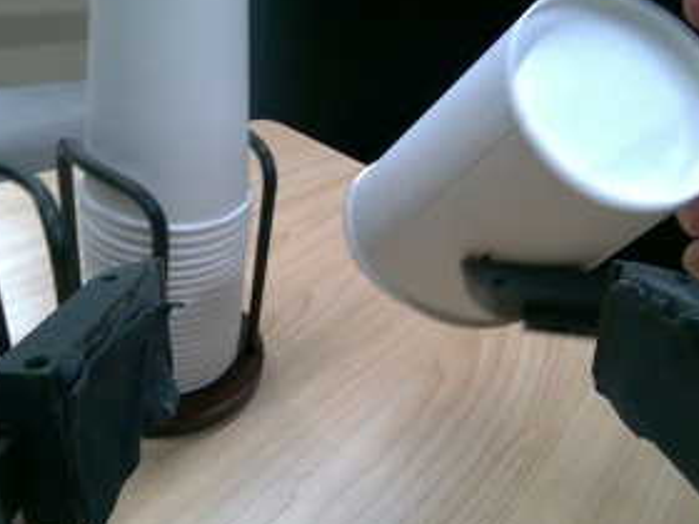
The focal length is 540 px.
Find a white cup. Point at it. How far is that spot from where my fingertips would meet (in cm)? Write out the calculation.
Where the fingertips would meet: pixel (375, 315), depth ≈ 11.4 cm
White cup: pixel (572, 138), depth ≈ 12.3 cm
Forward = object depth − fingertip depth = 12.3 − 11.4 = 0.9 cm
Right of the fingertips ≈ 4.6 cm
Down from the fingertips ≈ -4.0 cm
Distance = √(forward² + right² + down²) = √(0.9² + 4.6² + (-4.0)²) = 6.2 cm
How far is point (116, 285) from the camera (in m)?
0.088
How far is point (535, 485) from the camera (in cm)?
28.1
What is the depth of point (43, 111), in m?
2.063
